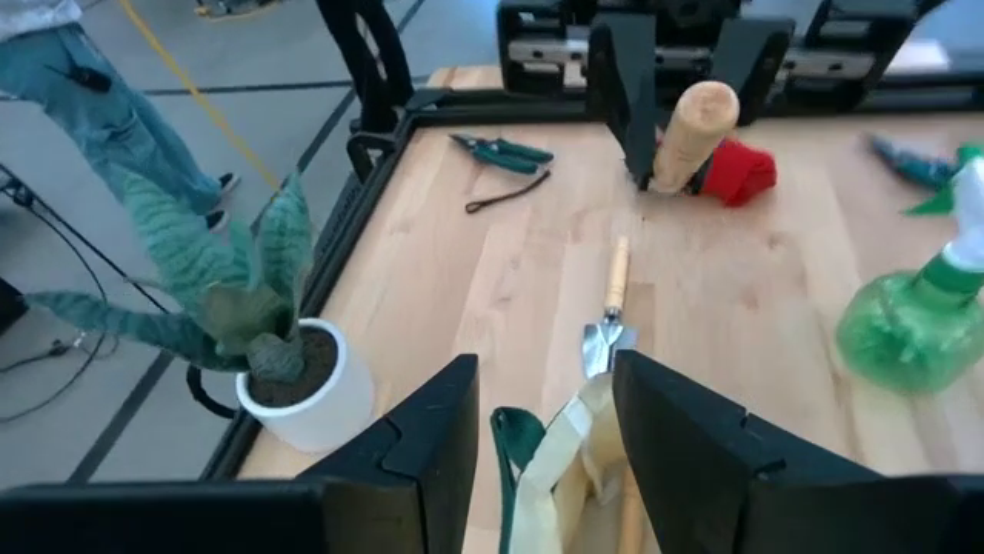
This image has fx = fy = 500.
Horizontally in the image, the trowel at pixel [609, 337] is, relative to the bottle at pixel [910, 330], to the left.
In this photo, the way the bottle at pixel [910, 330] must go, left or right, to reach the bag at pixel [565, 456] is left.
Moving the pale wooden tool handle at pixel [704, 113] over to the bottle at pixel [910, 330] requires a horizontal shift in the frame to the right.
